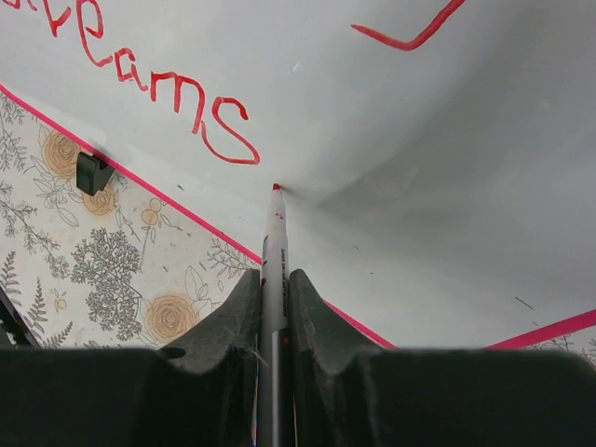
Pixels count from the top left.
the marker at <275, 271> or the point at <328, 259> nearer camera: the marker at <275, 271>
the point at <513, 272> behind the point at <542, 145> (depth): 40 mm
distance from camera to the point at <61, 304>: 300 mm
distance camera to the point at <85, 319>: 299 mm
